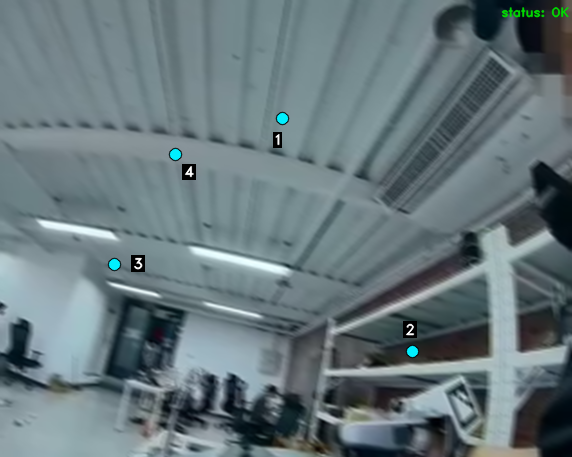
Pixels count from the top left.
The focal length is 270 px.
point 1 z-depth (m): 1.98
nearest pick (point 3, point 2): point 2
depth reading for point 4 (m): 2.12
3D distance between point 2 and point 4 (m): 2.69
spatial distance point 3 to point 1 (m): 4.58
